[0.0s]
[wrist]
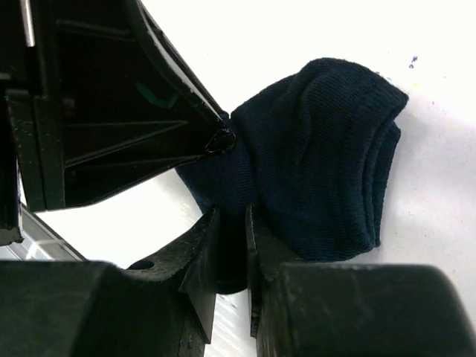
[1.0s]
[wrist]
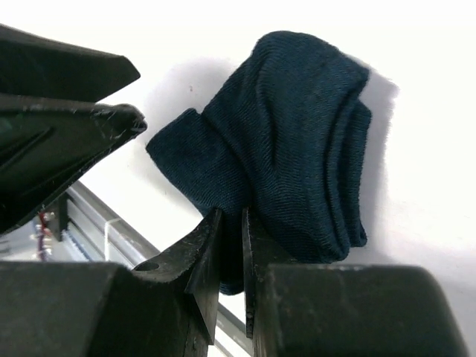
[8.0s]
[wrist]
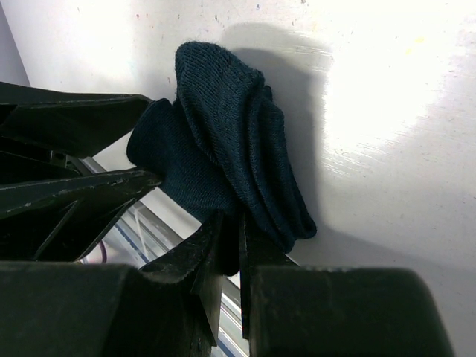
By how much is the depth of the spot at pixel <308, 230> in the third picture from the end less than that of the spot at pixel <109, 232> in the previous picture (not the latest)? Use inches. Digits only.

5.8

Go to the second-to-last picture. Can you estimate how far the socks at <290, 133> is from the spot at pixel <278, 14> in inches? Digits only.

2.2

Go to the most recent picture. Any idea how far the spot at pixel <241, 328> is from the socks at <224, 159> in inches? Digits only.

5.5

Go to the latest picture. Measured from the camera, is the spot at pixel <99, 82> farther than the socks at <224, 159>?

Yes

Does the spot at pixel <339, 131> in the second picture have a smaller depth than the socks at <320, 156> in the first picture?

Yes

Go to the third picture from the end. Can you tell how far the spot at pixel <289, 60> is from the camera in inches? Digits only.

6.4

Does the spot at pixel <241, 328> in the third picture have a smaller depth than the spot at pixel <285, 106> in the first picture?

No

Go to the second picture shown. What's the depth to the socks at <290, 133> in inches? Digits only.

4.4

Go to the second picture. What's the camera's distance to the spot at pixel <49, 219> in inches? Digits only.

14.6

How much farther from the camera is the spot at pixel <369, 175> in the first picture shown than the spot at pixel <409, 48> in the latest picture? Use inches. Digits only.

2.0

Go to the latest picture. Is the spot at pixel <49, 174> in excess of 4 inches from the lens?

Yes

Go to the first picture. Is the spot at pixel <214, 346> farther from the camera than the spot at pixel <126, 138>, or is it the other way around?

spot at pixel <214, 346>

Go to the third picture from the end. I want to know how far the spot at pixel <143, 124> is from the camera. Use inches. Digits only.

4.1

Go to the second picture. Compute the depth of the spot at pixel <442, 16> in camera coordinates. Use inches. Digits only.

3.5

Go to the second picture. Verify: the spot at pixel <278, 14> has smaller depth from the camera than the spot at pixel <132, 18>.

Yes

